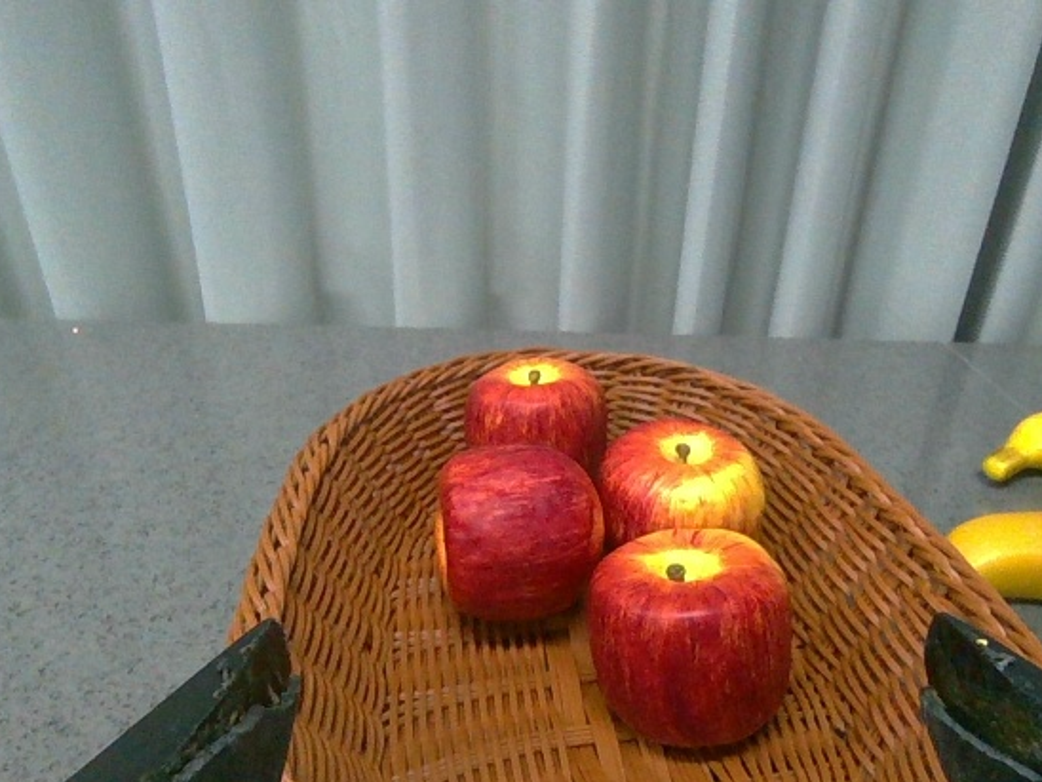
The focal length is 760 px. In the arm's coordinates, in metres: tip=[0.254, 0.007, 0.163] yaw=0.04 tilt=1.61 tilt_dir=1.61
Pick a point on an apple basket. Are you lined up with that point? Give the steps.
Apple basket: pixel (326, 571)
Where the gripper would land, going straight down: below the image
Error right in the image ≈ -0.079 m
Error up in the image ≈ 0.152 m
Image right, in the arm's axes = (cos(yaw), sin(yaw)) = (cos(0.04), sin(0.04)) = (0.999, 0.040)
Image up, in the arm's axes = (-sin(yaw), cos(yaw)) = (-0.040, 0.999)
Move = error right * image right + error up * image up = -0.079 * (0.999, 0.040) + 0.152 * (-0.040, 0.999) = (-0.085, 0.149) m
Goal = tip + move = (0.254, 0.007) + (-0.085, 0.149) = (0.169, 0.156) m
Distance to move = sqrt((-0.085)^2 + 0.149^2) = 0.172 m
Lined up (within 0.02 m)? 0.172 >= 0.02, so no
